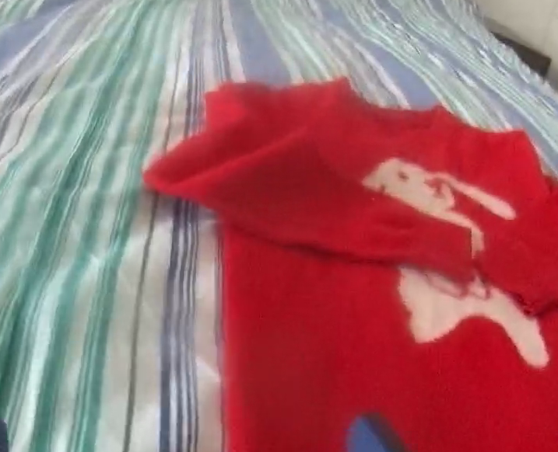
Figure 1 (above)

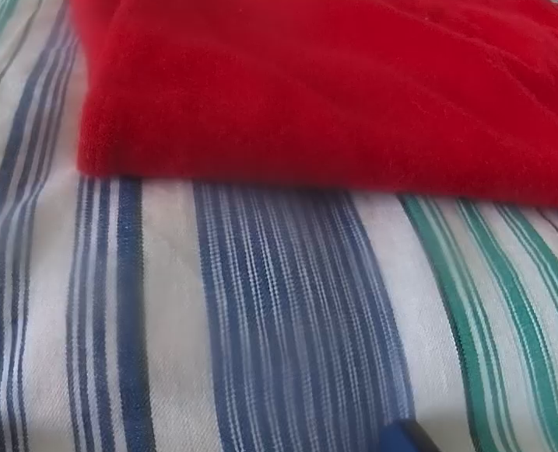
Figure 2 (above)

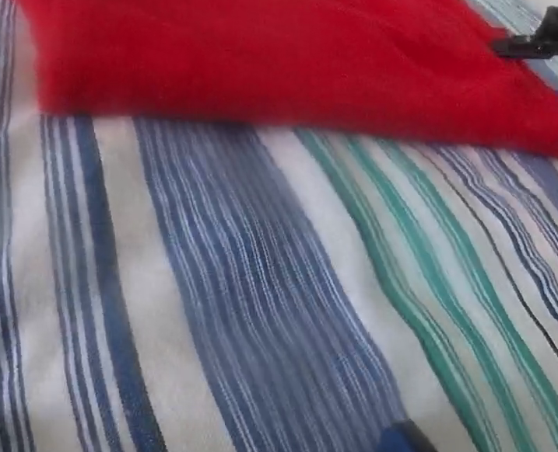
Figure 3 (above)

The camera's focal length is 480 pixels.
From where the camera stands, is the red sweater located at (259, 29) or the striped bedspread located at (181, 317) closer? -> striped bedspread
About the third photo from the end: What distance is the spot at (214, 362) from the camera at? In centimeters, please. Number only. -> 21.7
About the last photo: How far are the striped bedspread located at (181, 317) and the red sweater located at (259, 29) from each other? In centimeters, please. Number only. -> 14.2
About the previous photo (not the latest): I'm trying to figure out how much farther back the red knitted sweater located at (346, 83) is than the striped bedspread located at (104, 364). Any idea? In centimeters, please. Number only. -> 6.3
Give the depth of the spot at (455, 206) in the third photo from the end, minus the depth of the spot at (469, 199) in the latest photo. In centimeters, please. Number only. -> 19.9
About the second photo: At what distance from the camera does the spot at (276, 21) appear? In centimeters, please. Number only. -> 18.0
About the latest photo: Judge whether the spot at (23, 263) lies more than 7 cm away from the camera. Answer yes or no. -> Yes
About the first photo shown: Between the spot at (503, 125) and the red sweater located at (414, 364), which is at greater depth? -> spot at (503, 125)
